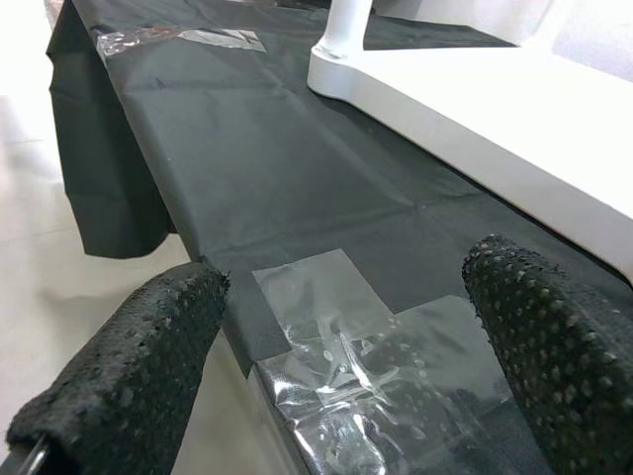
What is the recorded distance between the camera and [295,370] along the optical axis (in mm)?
158

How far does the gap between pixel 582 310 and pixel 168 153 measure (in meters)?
0.249

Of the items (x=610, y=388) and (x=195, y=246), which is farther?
(x=195, y=246)

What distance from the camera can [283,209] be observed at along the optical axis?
23.3cm

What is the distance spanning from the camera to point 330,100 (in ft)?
1.237

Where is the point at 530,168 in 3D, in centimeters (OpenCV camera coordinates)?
(15.7, -5.1, 29.8)

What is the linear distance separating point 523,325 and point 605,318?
15mm

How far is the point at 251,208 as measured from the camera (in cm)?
22.9

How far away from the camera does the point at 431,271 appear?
217mm

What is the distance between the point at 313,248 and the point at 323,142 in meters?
0.121

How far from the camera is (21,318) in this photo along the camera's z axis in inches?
32.70

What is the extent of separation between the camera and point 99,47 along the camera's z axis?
383mm

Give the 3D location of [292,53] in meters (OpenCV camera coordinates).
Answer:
(-0.030, -0.206, 0.452)

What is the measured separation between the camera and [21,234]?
3.209 feet

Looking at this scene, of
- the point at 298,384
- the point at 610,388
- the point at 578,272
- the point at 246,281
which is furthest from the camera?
the point at 578,272

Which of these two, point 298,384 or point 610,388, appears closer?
point 610,388

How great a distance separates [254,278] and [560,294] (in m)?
0.143

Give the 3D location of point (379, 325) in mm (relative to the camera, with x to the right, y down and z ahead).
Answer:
(27, 39, 180)

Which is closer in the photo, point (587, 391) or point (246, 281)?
point (587, 391)

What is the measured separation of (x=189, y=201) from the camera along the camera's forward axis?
0.751 feet

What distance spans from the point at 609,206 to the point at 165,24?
1.530 ft

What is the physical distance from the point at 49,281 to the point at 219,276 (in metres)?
0.992

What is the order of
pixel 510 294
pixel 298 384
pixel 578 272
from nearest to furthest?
pixel 510 294
pixel 298 384
pixel 578 272
